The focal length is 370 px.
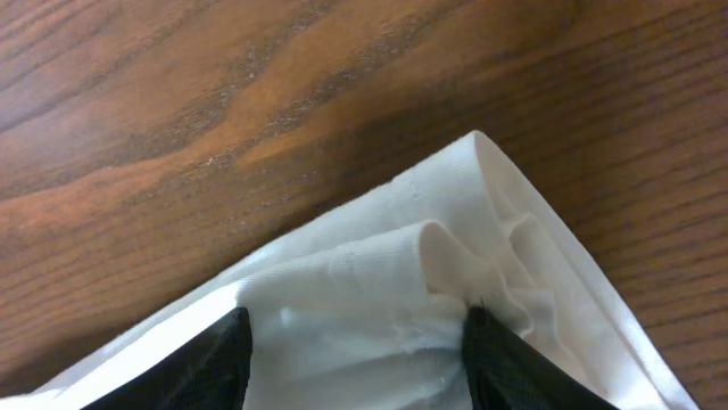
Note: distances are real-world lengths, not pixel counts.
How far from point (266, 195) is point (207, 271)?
0.111 ft

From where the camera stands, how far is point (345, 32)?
0.112m

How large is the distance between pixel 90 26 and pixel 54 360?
129 millimetres

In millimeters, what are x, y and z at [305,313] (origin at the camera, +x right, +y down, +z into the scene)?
(-15, 30, 99)

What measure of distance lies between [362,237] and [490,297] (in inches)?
1.40

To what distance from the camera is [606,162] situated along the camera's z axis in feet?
0.304

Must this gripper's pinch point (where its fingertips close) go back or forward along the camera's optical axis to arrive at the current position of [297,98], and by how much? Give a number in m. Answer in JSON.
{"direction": "forward", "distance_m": 0.021}

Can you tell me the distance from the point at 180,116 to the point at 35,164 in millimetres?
70

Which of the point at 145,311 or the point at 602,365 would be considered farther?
the point at 145,311

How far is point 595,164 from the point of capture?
0.093 metres

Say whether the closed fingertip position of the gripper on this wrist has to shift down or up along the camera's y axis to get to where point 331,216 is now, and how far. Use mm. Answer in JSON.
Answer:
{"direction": "up", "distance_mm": 31}

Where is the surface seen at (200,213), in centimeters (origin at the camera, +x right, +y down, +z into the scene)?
(-5.4, 0.3, 12.5)

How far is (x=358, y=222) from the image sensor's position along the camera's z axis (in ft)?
0.334

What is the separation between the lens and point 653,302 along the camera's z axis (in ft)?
0.294

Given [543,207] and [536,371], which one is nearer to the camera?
[536,371]

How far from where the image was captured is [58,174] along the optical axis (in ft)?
0.466

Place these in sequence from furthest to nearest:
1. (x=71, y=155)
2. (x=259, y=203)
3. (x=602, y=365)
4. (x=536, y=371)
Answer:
(x=71, y=155)
(x=259, y=203)
(x=602, y=365)
(x=536, y=371)

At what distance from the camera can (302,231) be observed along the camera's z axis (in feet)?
0.366

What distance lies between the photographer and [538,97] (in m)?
0.097

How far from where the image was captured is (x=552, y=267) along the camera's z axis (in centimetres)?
8.9

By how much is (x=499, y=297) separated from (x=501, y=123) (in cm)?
4.6

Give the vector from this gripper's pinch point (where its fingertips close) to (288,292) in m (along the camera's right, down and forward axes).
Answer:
(-0.019, -0.011, 0.005)

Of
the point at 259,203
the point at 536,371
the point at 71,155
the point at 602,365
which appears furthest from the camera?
the point at 71,155

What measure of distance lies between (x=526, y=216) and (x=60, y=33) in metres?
0.180

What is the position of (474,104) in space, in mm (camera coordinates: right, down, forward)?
(31, -27, 101)

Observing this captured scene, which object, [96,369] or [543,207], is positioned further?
[96,369]

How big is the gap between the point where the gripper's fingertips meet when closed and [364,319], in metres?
0.005
